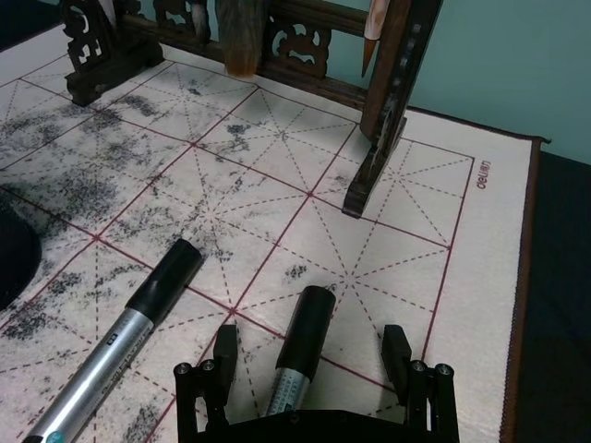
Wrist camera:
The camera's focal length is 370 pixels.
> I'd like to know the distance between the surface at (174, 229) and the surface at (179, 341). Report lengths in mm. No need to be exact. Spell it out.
seventy-four millimetres
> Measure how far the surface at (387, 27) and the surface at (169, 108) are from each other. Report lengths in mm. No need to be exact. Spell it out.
one hundred ninety-five millimetres
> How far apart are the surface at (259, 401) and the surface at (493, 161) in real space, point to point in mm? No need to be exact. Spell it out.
two hundred forty-six millimetres
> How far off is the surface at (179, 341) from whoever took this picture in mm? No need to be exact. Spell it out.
one hundred eighty-five millimetres
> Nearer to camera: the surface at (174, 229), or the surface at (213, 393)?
the surface at (213, 393)
